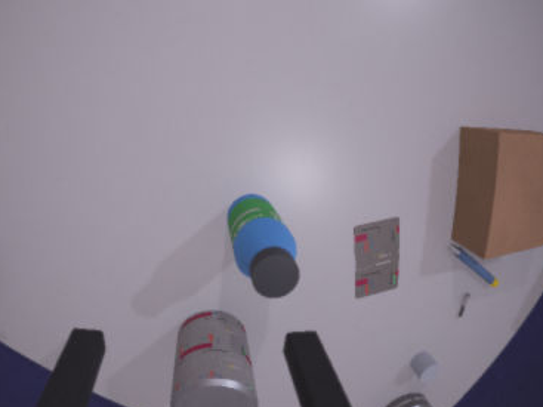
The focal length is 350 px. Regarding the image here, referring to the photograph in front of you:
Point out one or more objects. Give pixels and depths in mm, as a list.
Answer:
- box [508,190]: 303 mm
- cap [425,366]: 396 mm
- marker [474,265]: 383 mm
- bottle [262,246]: 223 mm
- card [376,256]: 363 mm
- can [213,375]: 248 mm

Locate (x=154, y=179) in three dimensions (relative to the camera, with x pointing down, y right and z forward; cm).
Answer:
(-2.2, -10.4, 30.1)

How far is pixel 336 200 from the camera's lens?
338 mm

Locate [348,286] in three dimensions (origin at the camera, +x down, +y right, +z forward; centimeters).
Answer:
(8.8, 8.5, 36.7)

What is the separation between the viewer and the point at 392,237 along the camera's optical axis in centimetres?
36.1

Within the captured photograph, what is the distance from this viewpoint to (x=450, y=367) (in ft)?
1.464

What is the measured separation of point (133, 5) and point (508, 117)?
1.392ft

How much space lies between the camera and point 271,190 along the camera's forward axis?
32.4cm

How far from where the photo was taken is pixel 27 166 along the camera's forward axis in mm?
273

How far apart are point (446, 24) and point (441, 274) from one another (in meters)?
0.282

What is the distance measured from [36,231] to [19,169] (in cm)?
6.5

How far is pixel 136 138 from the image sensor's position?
288mm

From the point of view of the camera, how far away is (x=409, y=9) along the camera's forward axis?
302mm

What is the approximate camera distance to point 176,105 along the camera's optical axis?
28.8 centimetres
